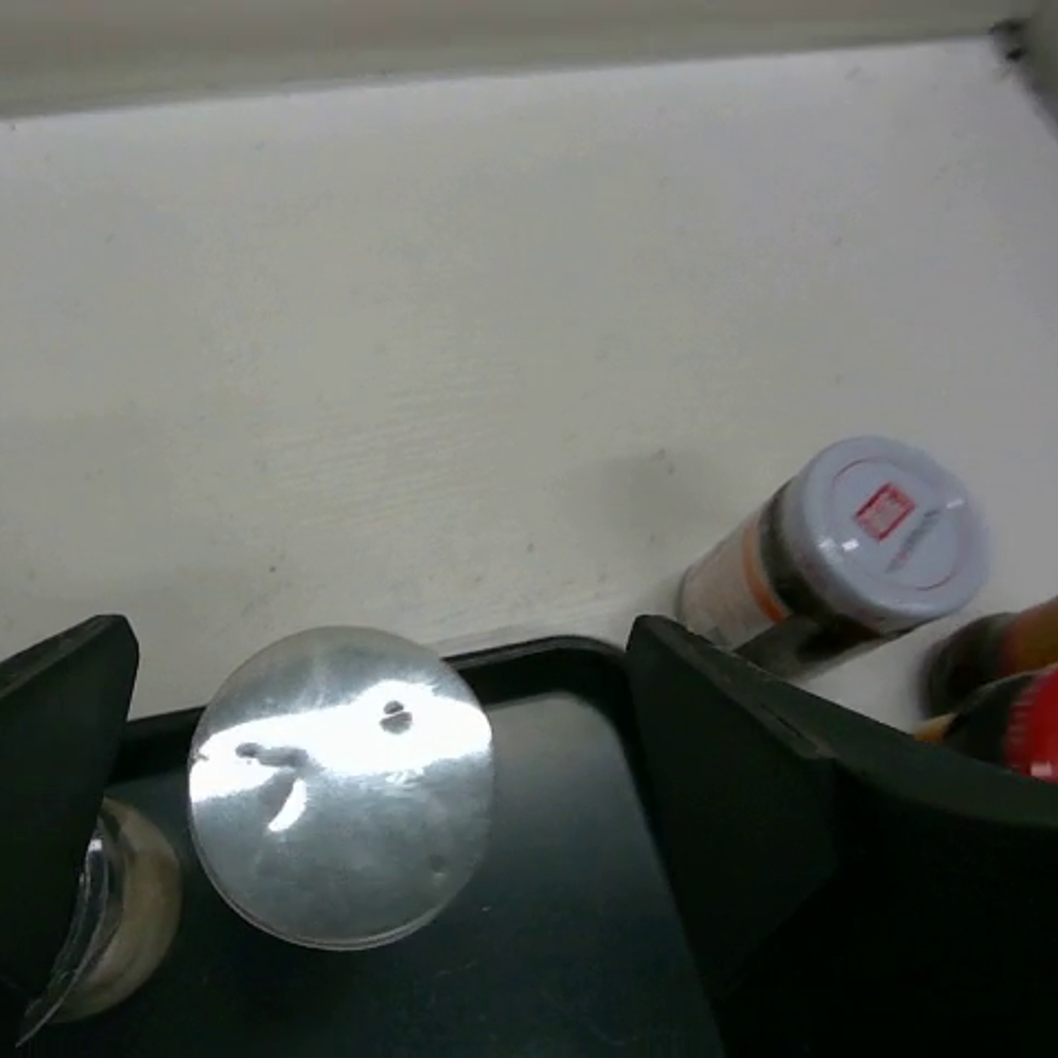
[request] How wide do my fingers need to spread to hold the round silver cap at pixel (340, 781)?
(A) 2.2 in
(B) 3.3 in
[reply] (A) 2.2 in
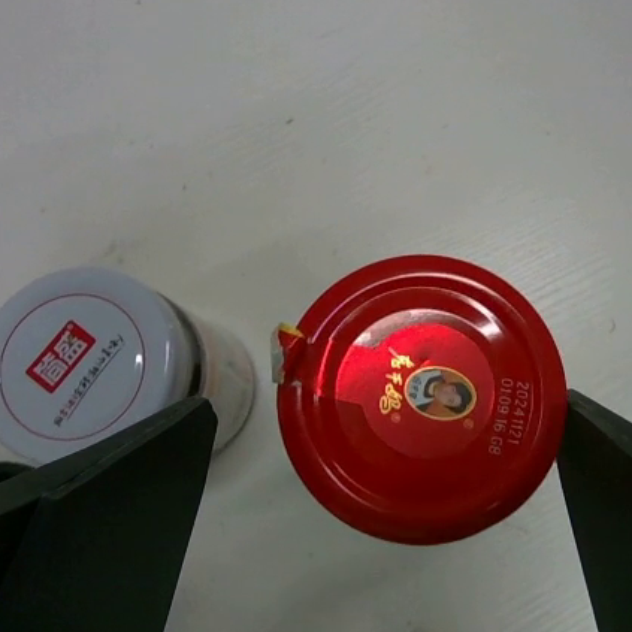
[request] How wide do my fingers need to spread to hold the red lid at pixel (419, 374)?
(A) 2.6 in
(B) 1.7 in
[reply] (A) 2.6 in
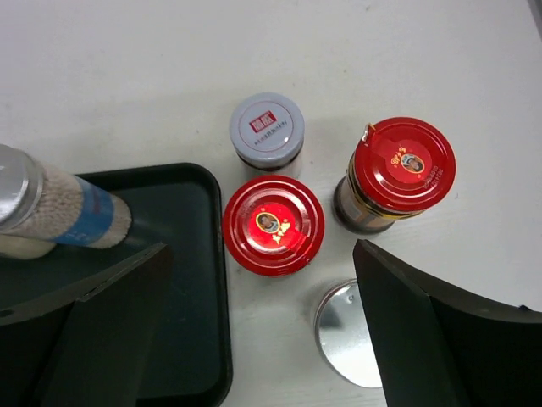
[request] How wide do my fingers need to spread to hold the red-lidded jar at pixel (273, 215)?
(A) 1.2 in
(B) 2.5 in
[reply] (B) 2.5 in
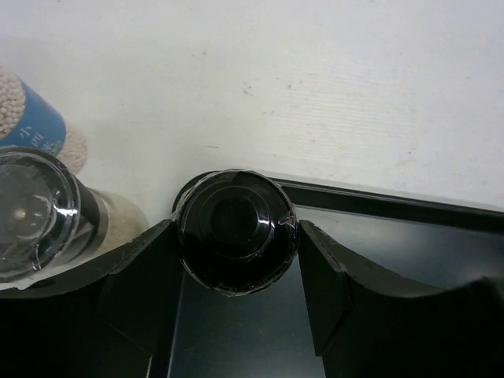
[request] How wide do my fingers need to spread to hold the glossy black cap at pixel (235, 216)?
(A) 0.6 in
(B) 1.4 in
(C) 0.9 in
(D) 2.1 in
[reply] (D) 2.1 in
